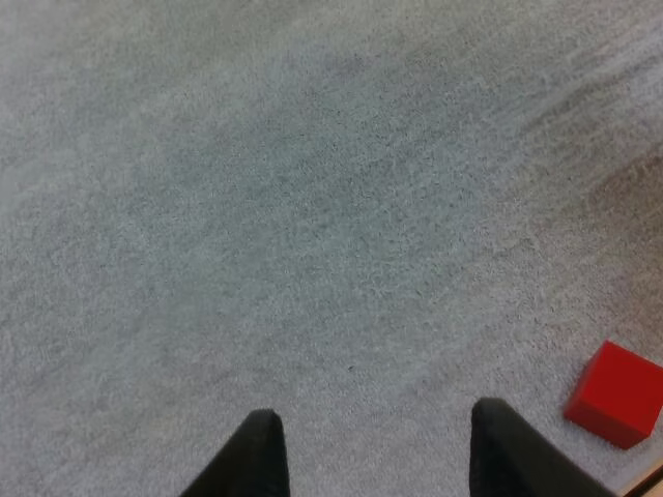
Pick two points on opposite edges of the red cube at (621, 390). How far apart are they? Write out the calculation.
True span ≈ 5.2 cm
Edge pixels: (599, 436), (639, 356)
Span in the image = √((639 − 599)² + (436 − 356)²) = 89 px
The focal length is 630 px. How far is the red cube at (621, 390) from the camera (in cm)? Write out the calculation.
Distance from the camera = focal length × true span ÷ span in the image = 630 × 5.2 ÷ 89 = 36.8 cm
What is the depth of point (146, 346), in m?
0.415
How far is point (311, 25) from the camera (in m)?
0.528
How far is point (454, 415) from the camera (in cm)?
37.8
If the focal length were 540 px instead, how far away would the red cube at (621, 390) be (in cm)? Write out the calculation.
Distance from the camera = focal length × true span ÷ span in the image = 540 × 5.2 ÷ 89 = 31.6 cm
